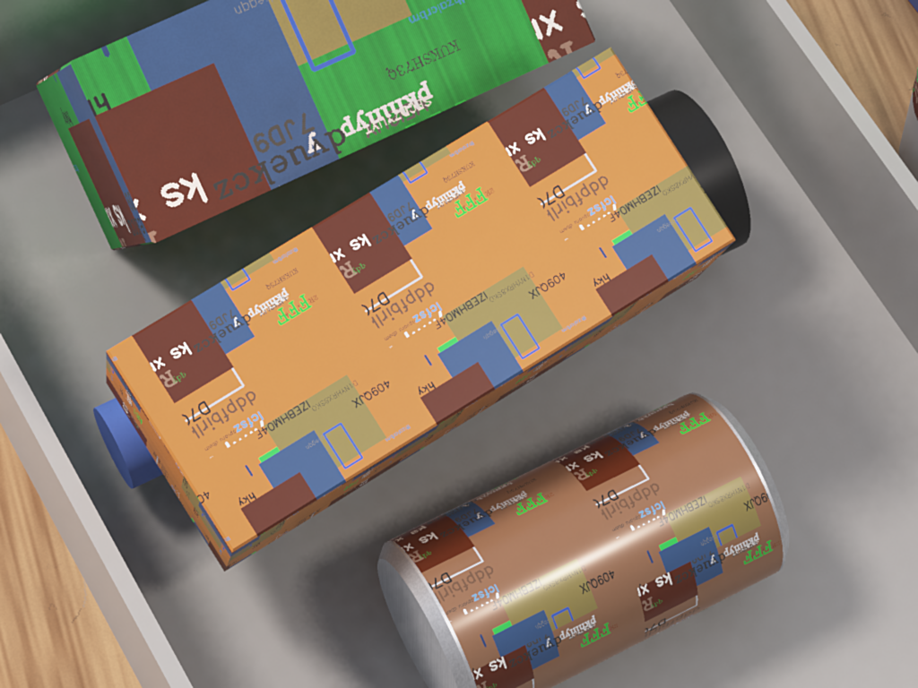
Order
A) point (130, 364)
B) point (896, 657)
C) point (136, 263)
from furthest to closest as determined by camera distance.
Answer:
point (136, 263)
point (896, 657)
point (130, 364)

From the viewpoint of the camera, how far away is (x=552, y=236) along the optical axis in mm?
977

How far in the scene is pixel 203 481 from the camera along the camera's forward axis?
953 mm

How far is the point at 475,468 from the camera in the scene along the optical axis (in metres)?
1.073

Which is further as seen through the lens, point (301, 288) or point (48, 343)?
point (48, 343)

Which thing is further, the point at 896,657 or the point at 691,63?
the point at 691,63

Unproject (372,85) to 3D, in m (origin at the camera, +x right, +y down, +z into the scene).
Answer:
(-0.029, -0.087, 1.045)

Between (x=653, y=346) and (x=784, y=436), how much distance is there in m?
0.057

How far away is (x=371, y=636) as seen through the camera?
1043mm

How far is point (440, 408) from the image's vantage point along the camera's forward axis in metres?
0.965

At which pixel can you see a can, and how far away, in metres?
(587, 552), 0.987 metres

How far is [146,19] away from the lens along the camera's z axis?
1147 mm

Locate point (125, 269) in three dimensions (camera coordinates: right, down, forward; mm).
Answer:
(-119, -27, 1111)

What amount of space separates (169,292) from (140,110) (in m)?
0.100

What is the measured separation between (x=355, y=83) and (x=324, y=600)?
0.571 ft

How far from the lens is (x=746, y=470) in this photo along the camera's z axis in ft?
3.284

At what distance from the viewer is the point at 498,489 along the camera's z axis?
1.011 m

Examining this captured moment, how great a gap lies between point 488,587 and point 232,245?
19.8 cm
